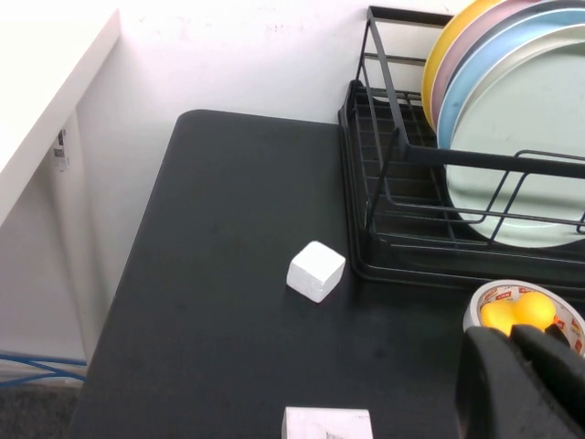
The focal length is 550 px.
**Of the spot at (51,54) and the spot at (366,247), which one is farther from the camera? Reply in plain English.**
Of the spot at (366,247) and the spot at (51,54), the one farther from the camera is the spot at (51,54).

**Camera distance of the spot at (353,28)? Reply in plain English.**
The camera is separated from the spot at (353,28) by 67.7cm.

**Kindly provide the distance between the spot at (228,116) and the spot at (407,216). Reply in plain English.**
A straight line from the spot at (228,116) to the spot at (407,216) would be 28.5cm long.

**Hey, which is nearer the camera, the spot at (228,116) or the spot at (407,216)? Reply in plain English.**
Of the spot at (228,116) and the spot at (407,216), the camera is closer to the spot at (407,216).

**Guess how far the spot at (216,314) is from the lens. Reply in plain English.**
The distance from the camera to the spot at (216,314) comes out to 44.1cm.

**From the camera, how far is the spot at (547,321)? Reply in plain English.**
The spot at (547,321) appears at a camera distance of 42.8cm.

